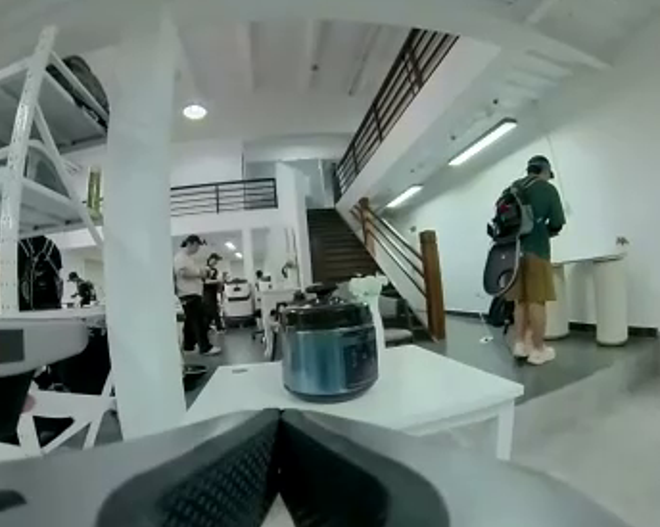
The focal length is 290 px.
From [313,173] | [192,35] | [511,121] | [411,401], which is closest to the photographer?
[411,401]

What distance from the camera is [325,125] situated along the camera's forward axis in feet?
21.724

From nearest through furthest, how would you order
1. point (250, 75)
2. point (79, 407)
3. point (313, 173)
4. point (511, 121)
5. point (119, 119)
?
1. point (79, 407)
2. point (119, 119)
3. point (511, 121)
4. point (250, 75)
5. point (313, 173)

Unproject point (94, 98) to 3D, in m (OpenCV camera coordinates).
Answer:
(-0.968, -0.724, 0.894)

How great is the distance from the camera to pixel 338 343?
0.659m

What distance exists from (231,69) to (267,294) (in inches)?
205.18

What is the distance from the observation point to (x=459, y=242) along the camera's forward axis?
4.503m

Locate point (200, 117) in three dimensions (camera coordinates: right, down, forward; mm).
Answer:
(-2854, -3374, 5790)

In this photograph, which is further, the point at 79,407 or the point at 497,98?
the point at 497,98

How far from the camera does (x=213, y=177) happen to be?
635.4 cm

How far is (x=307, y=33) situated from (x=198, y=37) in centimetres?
209.8

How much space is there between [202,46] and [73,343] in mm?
6513

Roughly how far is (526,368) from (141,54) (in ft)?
10.312

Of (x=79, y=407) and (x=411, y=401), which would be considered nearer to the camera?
(x=411, y=401)

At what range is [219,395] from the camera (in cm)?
74.0

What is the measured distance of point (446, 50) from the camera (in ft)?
8.440

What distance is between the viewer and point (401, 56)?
3448mm

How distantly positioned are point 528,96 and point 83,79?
12.883 feet

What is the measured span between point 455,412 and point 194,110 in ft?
23.018

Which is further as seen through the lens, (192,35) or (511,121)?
(192,35)

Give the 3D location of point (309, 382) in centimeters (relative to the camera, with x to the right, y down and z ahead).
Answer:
(-4.3, 28.4, 66.0)

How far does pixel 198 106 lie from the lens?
558.2 centimetres

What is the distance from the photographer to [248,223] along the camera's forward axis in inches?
250.83
